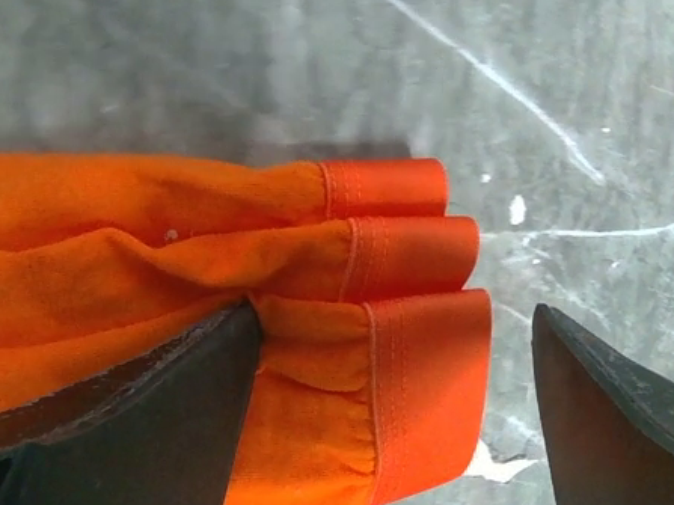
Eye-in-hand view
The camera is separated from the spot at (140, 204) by 13.5 centimeters.
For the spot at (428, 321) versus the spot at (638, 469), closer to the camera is the spot at (638, 469).
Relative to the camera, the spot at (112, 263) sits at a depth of 13.4 centimeters.
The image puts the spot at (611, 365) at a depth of 9.9 centimeters.
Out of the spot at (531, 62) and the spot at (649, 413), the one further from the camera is the spot at (531, 62).
